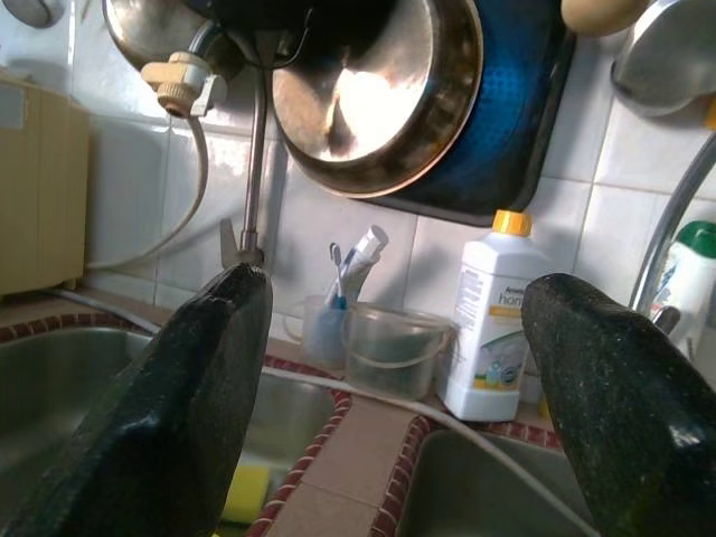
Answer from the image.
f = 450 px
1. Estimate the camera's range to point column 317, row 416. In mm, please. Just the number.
514
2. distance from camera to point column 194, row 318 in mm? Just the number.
70
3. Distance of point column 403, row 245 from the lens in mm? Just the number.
586
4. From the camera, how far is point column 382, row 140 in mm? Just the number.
484
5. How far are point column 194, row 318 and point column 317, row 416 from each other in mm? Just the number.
475
